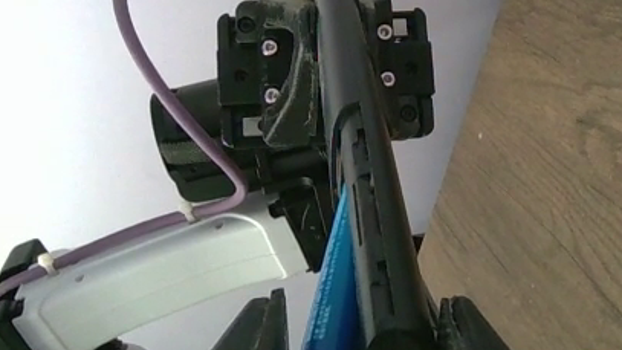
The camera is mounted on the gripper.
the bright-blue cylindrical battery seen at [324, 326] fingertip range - 0.7 inches.
